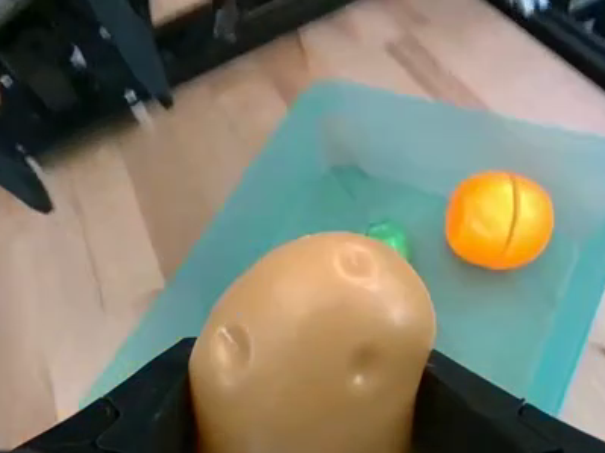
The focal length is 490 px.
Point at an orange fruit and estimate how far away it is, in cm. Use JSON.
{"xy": [499, 223], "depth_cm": 25.3}
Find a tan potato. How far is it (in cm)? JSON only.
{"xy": [314, 344], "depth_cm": 7.5}
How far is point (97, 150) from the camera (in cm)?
42.2
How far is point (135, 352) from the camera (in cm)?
25.0
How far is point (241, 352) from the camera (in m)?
0.078
